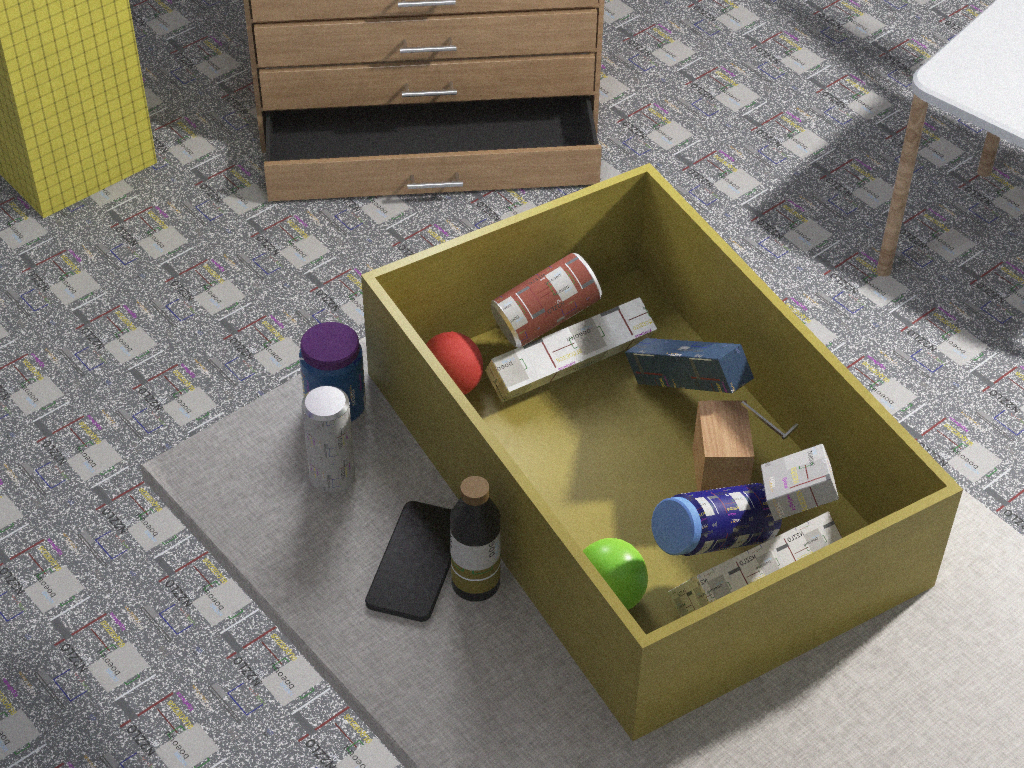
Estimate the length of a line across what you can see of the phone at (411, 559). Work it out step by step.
Actual size ≈ 7.5 cm
Edge pixels: (386, 549), (446, 573)
Size in pixels = √((446 - 386)² + (573 - 549)²) = 65 px
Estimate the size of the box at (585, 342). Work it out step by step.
Actual size ≈ 21.7 cm
Edge pixels: (491, 382), (649, 316)
Size in pixels = √((649 - 491)² + (382 - 316)²) = 171 px
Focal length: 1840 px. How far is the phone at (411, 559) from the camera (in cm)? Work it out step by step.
Depth = focal length · actual size / size in pixels = 1840 · 7.5 / 65 = 212.3 cm
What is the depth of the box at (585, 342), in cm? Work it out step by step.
Depth = focal length · actual size / size in pixels = 1840 · 21.7 / 171 = 233.5 cm
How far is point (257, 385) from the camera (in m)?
3.326
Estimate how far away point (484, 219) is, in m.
3.630
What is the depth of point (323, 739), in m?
2.830
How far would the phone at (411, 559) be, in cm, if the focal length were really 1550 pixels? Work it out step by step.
Depth = focal length · actual size / size in pixels = 1550 · 7.5 / 65 = 178.8 cm
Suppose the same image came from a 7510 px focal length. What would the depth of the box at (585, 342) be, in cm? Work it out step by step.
Depth = focal length · actual size / size in pixels = 7510 · 21.7 / 171 = 953.0 cm
